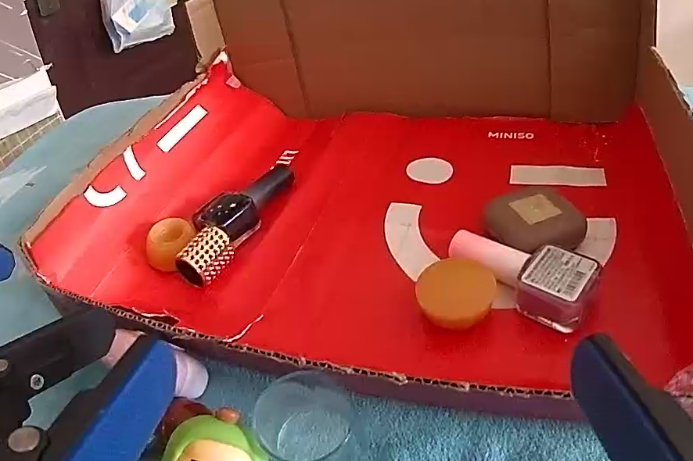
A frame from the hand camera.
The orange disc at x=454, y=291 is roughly 1.4 inches across.
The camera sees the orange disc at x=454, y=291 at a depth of 8.4 inches.
